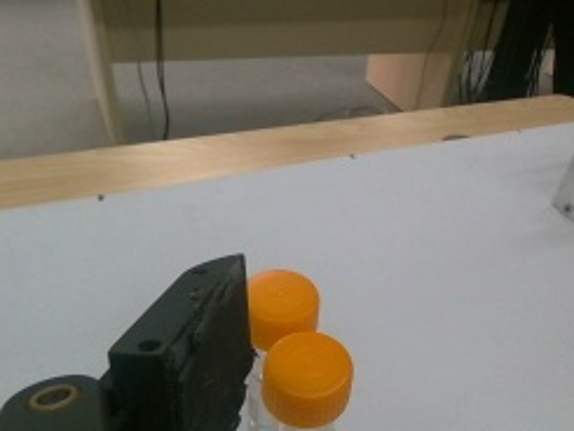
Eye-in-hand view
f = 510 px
Question: Before I do anything, I need to know how wide the orange cap located at column 310, row 364 is. [cm] Answer in a sentence.
Answer: For the orange cap located at column 310, row 364, the width is 1.9 cm.

Question: Quick one: depth of the orange cap located at column 310, row 364? [cm] Answer in a sentence.
Answer: The orange cap located at column 310, row 364 has a depth from the camera of 11.7 cm.

